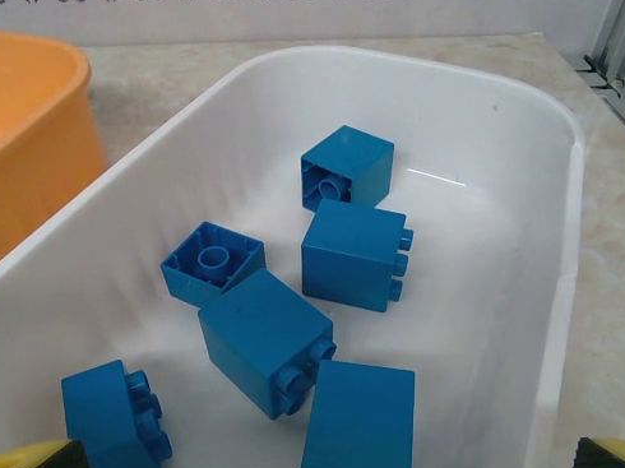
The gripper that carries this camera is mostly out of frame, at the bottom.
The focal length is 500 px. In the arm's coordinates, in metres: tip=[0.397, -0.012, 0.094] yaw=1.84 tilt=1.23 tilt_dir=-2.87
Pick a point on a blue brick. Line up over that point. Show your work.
Blue brick: at (359, 449)
Going straight down, the gripper lands: below the picture
Error right in the picture ≈ 0.007 m
Error up in the picture ≈ 0.027 m
Picture right, in the arm's axes = (cos(yaw), sin(yaw)) = (cos(1.84), sin(1.84)) = (-0.266, 0.964)
Picture up, in the arm's axes = (-sin(yaw), cos(yaw)) = (-0.964, -0.266)
Move = error right * picture right + error up * picture up = 0.007 * (-0.266, 0.964) + 0.027 * (-0.964, -0.266) = (-0.028, 0.000) m
Target = tip + move = (0.397, -0.012) + (-0.028, 0.000) = (0.369, -0.012) m
Distance to move = sqrt((-0.028)^2 + 0.000^2) = 0.028 m
Lined up before moving (within 0.02 m)? 0.028 >= 0.02, so no
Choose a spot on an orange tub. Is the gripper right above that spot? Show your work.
Orange tub: at (29, 86)
Going straight down, the gripper lands: below the picture
Error right in the picture ≈ -0.169 m
Error up in the picture ≈ 0.233 m
Picture right, in the arm's axes = (cos(yaw), sin(yaw)) = (cos(1.84), sin(1.84)) = (-0.266, 0.964)
Picture up, in the arm's axes = (-sin(yaw), cos(yaw)) = (-0.964, -0.266)
Move = error right * picture right + error up * picture up = -0.169 * (-0.266, 0.964) + 0.233 * (-0.964, -0.266) = (-0.180, -0.225) m
Target = tip + move = (0.397, -0.012) + (-0.180, -0.225) = (0.217, -0.237) m
Distance to move = sqrt((-0.180)^2 + (-0.225)^2) = 0.288 m
Lined up (within 0.02 m)? 0.288 >= 0.02, so no
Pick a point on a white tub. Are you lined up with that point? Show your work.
White tub: at (489, 165)
Going straight down, the gripper lands: below the picture
Error right in the picture ≈ 0.081 m
Error up in the picture ≈ 0.182 m
Picture right, in the arm's axes = (cos(yaw), sin(yaw)) = (cos(1.84), sin(1.84)) = (-0.266, 0.964)
Picture up, in the arm's axes = (-sin(yaw), cos(yaw)) = (-0.964, -0.266)
Move = error right * picture right + error up * picture up = 0.081 * (-0.266, 0.964) + 0.182 * (-0.964, -0.266) = (-0.197, 0.030) m
Target = tip + move = (0.397, -0.012) + (-0.197, 0.030) = (0.200, 0.018) m
Distance to move = sqrt((-0.197)^2 + 0.030^2) = 0.199 m
Lined up (within 0.02 m)? 0.199 >= 0.02, so no
